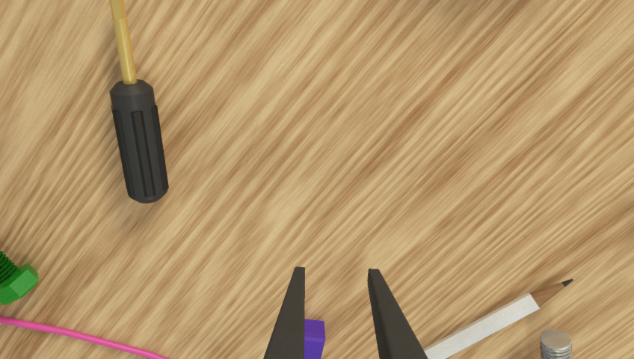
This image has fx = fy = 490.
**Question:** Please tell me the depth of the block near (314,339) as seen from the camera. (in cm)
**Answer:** roughly 26.2 centimetres

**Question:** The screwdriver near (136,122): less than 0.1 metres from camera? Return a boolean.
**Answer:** false

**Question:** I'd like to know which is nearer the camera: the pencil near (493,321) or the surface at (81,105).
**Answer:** the surface at (81,105)

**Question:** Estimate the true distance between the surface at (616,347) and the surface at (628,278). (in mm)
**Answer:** roughly 52 millimetres

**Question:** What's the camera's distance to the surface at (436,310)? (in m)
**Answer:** roughly 0.278 metres

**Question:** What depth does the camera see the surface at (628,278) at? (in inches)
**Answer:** roughly 10.8 inches

